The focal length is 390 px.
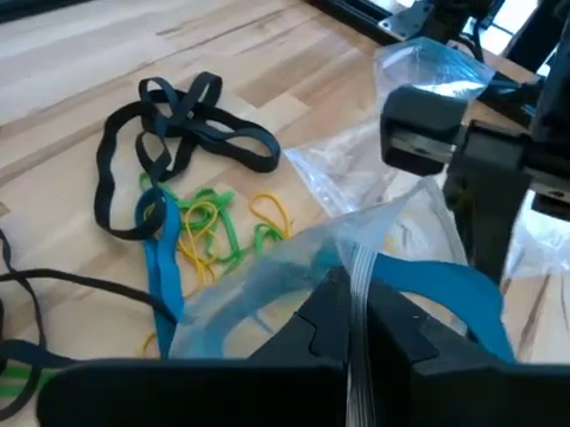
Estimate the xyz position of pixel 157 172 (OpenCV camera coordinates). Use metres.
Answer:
(-0.105, -0.034, 0.322)

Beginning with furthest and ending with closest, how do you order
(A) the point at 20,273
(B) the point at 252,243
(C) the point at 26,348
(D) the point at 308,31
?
(D) the point at 308,31
(B) the point at 252,243
(A) the point at 20,273
(C) the point at 26,348

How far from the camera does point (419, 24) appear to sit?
0.569 meters

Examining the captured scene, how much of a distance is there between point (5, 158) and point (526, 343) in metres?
0.480

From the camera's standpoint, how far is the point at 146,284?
294 millimetres

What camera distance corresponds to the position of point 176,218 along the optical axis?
1.035ft

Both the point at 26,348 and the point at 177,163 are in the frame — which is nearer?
the point at 26,348

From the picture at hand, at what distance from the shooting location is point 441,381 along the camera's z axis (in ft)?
0.147

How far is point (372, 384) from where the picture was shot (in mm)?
76

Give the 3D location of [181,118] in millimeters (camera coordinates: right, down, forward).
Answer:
(-103, -95, 387)

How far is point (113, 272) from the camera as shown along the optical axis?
29.4 centimetres

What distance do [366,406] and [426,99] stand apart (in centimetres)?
14.0

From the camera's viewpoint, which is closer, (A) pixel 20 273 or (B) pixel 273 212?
(A) pixel 20 273

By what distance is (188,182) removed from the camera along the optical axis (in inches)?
14.26

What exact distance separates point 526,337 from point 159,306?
30.9 centimetres

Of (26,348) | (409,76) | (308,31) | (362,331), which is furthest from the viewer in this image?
(308,31)

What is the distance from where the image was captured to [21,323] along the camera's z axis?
0.261 meters

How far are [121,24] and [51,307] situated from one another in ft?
1.266

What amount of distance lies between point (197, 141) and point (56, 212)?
14.1 cm

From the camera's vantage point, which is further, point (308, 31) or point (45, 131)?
point (308, 31)

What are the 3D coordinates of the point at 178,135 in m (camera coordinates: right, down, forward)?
(-0.105, -0.077, 0.387)

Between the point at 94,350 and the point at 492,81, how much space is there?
1.891 feet

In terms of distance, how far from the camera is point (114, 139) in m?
0.370
